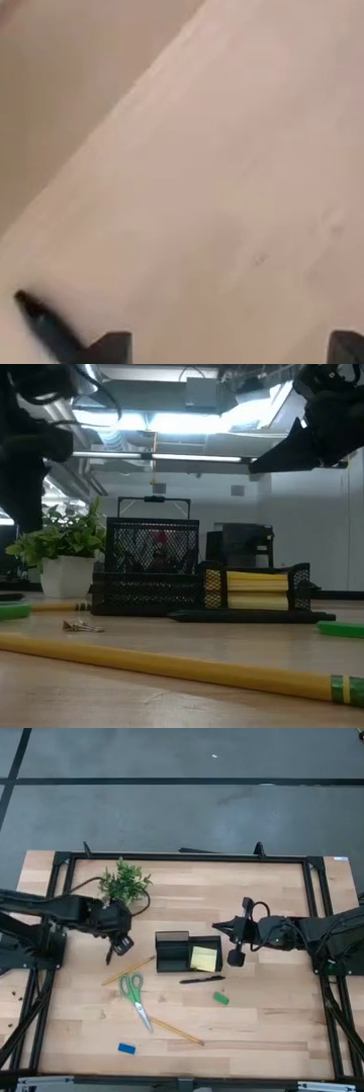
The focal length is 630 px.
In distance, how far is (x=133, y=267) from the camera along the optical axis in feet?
0.64

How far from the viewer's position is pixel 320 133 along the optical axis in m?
0.20

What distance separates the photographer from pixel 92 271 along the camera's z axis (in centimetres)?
19.5

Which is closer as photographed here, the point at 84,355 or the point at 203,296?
the point at 84,355

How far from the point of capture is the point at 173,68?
20.5cm

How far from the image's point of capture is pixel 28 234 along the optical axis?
0.644ft

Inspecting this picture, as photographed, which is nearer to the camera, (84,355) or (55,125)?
(84,355)

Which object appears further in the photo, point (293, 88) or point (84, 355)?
point (293, 88)

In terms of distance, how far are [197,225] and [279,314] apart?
0.04 m

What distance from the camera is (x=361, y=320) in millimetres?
195

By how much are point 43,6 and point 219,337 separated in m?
0.12

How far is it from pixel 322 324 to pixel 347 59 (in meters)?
0.08

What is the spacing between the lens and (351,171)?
7.93 inches

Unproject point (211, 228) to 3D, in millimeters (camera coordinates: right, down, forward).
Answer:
(9, 15, 198)

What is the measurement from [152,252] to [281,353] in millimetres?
51

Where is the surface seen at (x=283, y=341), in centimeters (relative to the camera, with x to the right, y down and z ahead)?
(3.1, 5.0, 19.3)

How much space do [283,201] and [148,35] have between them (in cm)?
6.7

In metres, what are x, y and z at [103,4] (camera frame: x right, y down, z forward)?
(-0.025, -0.056, 0.207)

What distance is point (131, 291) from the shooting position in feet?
0.64

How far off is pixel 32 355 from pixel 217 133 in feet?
0.30

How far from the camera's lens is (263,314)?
19.4 centimetres
